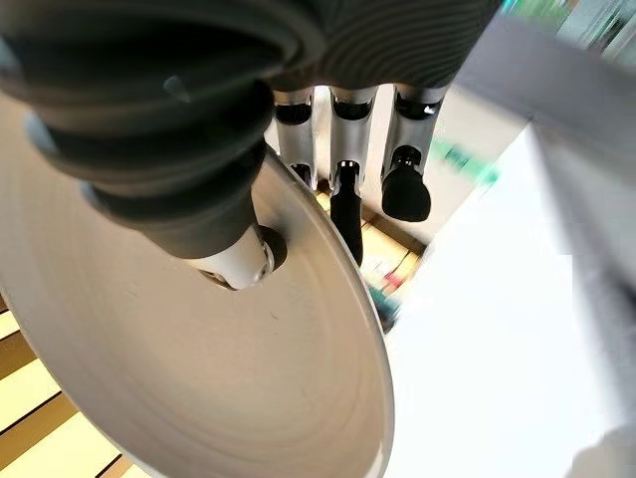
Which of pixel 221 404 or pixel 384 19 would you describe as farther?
pixel 221 404

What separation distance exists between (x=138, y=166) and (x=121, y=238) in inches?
5.35

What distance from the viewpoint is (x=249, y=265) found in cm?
9.1

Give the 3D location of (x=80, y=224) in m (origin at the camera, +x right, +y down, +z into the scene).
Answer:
(-0.128, -0.008, 0.164)

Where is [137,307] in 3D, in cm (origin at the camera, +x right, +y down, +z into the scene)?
(-10.6, 4.0, 17.8)

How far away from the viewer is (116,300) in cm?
17.9

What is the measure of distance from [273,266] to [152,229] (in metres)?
0.053

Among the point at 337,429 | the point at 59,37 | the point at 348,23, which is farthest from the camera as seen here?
the point at 337,429

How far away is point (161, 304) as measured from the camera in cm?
17.2

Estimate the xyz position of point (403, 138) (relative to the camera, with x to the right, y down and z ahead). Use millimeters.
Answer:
(37, -43, 140)

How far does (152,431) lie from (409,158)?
0.210 meters

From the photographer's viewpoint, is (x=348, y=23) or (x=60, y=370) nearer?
(x=348, y=23)

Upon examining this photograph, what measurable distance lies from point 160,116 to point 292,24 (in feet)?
0.082

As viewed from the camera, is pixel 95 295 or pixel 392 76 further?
pixel 95 295

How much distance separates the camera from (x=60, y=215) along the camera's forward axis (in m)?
0.160

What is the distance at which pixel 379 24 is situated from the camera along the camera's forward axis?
67 millimetres

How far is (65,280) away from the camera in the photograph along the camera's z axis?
17.3 centimetres

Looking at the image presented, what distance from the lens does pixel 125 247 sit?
0.165m

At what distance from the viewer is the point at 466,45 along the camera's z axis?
78mm

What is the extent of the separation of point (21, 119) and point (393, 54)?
6.33 inches

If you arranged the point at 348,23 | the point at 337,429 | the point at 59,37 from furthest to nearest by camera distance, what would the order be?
the point at 337,429 > the point at 348,23 > the point at 59,37

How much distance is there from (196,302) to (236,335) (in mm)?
28

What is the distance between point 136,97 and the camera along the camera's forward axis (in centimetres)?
4.4
